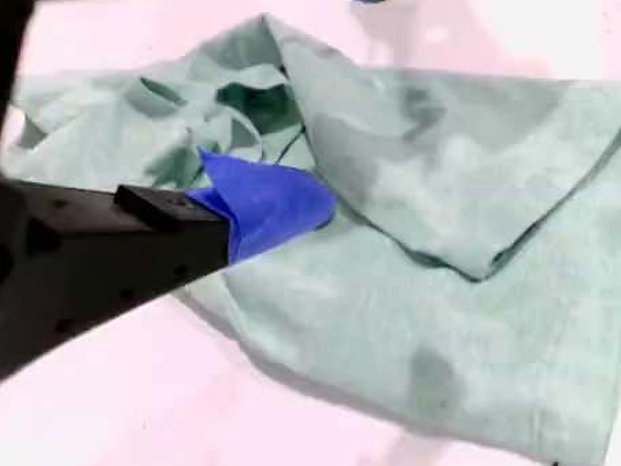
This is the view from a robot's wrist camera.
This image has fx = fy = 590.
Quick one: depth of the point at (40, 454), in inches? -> around 7.6 in
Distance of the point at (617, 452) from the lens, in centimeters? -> around 13.8 cm
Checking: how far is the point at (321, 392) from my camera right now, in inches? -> around 6.8 in
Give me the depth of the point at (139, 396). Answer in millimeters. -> around 194 mm
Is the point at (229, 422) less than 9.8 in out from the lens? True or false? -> true
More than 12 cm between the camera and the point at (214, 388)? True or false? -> true
